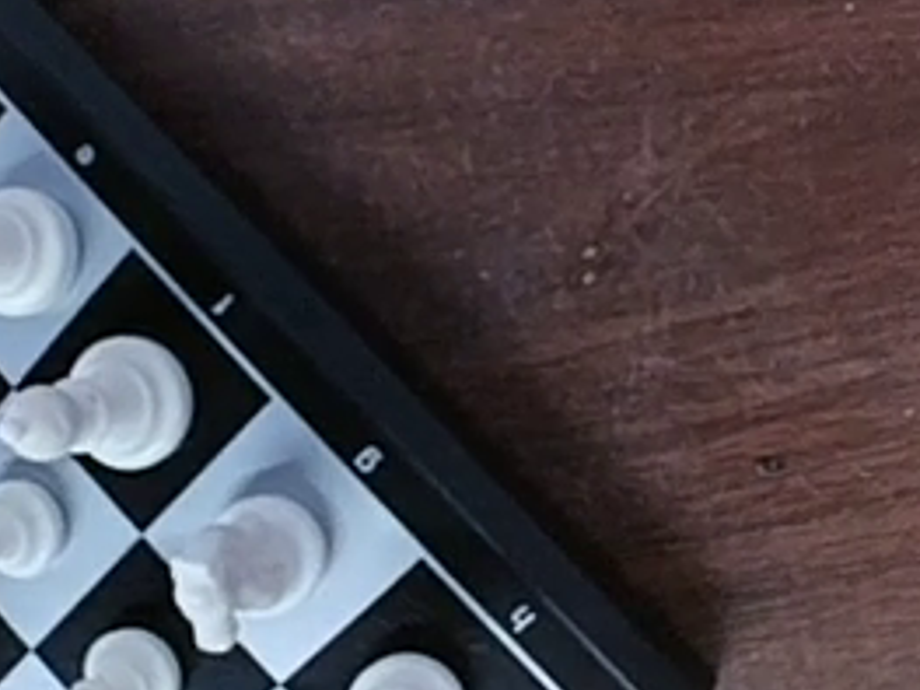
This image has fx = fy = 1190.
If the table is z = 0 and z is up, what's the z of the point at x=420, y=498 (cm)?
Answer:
1.7 centimeters.
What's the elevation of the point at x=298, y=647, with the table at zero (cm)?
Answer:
1.7 centimeters.
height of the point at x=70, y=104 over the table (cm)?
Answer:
1.6 centimeters.
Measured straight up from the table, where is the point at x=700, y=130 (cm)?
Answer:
0.0 centimeters.
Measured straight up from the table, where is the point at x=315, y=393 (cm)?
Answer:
1.7 centimeters.
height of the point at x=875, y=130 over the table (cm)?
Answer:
0.0 centimeters.
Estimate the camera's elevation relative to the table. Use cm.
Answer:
17.8 centimeters.
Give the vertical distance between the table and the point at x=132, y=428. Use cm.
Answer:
2.7 centimeters.
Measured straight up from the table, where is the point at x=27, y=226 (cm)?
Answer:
2.6 centimeters.
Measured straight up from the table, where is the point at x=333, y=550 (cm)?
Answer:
1.7 centimeters.
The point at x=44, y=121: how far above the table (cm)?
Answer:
1.7 centimeters.
